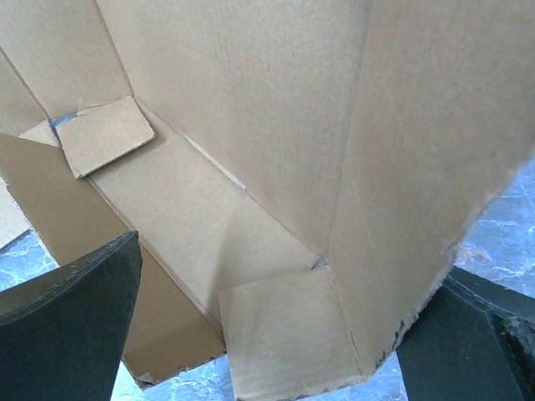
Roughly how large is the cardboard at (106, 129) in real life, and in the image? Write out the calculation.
True size ≈ 5.3 cm
Endpoints: (65, 152), (140, 112)
Size in pixels = sqrt((140 - 65)^2 + (152 - 112)^2) = 85 px
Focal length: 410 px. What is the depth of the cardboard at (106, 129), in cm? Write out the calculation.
Depth = focal length * true size / size in pixels = 410 * 5.3 / 85 = 25.6 cm
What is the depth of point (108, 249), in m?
0.12
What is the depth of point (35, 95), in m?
0.25
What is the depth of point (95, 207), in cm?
23.5
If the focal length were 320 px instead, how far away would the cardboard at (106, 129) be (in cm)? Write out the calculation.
Depth = focal length * true size / size in pixels = 320 * 5.3 / 85 = 20.0 cm
